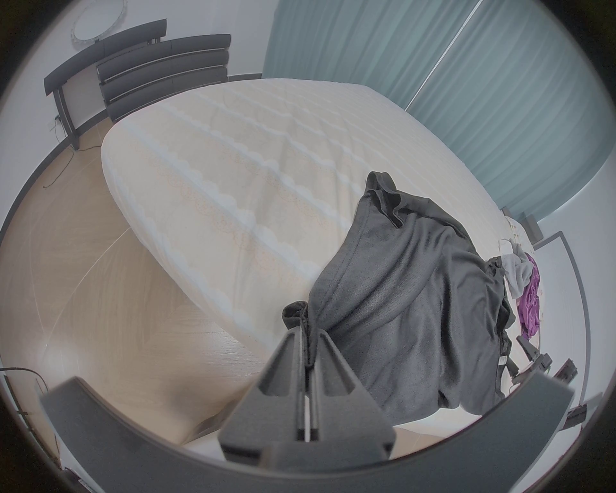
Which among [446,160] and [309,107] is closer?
[309,107]

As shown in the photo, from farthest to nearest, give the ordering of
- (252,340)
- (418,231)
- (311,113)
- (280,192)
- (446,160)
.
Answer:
1. (446,160)
2. (311,113)
3. (418,231)
4. (280,192)
5. (252,340)

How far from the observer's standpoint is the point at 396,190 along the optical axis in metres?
0.225

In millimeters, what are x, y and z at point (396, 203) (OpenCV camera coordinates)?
(118, -57, 202)

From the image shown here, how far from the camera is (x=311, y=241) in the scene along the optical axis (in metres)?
0.172

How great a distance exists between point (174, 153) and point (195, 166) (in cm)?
4.8

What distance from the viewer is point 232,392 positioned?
388 millimetres

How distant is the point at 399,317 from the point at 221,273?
18.0 cm

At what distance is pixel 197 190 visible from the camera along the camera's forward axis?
0.156 m

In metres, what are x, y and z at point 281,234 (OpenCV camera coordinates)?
(-0.026, -0.012, 0.165)

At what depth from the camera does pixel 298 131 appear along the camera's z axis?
0.256 metres

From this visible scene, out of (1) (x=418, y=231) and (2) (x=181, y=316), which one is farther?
(2) (x=181, y=316)

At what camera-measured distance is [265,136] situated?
8.89 inches

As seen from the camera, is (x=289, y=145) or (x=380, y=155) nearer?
(x=289, y=145)

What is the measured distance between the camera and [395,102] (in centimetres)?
103.9

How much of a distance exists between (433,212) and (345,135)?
22.9 cm

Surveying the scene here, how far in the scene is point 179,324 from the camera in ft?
1.358

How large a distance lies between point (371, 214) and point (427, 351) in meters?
0.179

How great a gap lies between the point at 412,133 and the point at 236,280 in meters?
0.814

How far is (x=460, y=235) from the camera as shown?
0.252 meters

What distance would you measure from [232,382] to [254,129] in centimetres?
65.7

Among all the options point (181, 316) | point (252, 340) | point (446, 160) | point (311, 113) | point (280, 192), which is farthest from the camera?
point (446, 160)

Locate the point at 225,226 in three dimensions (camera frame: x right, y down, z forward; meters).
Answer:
(-0.080, -0.019, 0.151)
